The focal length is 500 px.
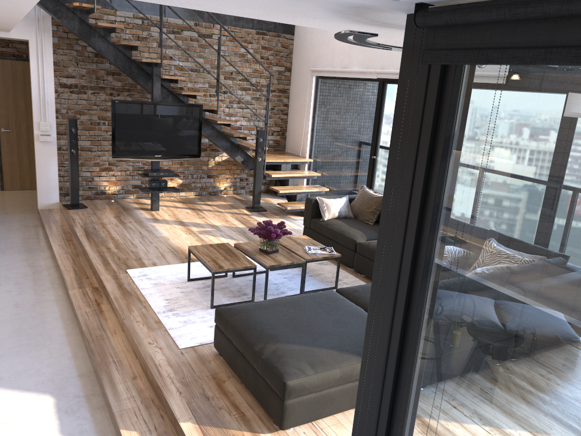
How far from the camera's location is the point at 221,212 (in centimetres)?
737

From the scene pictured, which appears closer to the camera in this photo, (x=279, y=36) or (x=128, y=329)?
(x=128, y=329)

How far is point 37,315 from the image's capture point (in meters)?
4.31

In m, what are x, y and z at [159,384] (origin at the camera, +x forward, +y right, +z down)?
(3.15, -0.82, 0.99)

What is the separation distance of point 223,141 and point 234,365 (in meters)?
5.02

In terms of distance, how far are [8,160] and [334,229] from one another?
588cm

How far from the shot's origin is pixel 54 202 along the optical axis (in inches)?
283

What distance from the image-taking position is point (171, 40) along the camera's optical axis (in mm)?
6430

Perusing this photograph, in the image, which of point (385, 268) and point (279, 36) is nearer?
point (385, 268)

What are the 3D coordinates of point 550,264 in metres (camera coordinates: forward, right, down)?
(0.99, 0.51, 0.08)

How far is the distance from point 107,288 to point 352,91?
14.7ft

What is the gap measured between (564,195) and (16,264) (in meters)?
5.60

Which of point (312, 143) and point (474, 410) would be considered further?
point (312, 143)

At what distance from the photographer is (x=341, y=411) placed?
2956 mm

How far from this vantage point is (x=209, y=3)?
1309 millimetres

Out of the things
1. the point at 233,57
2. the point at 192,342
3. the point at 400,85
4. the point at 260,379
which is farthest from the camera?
the point at 233,57

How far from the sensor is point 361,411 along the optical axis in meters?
1.49

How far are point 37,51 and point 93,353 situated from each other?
4.75 m

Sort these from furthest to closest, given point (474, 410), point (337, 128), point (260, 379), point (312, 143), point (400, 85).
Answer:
1. point (312, 143)
2. point (337, 128)
3. point (260, 379)
4. point (400, 85)
5. point (474, 410)

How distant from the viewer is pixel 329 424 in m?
2.91

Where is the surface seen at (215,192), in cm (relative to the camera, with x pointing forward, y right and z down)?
(840, -125, -55)

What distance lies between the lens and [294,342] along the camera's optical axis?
3.03 metres

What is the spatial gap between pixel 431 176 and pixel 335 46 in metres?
6.68
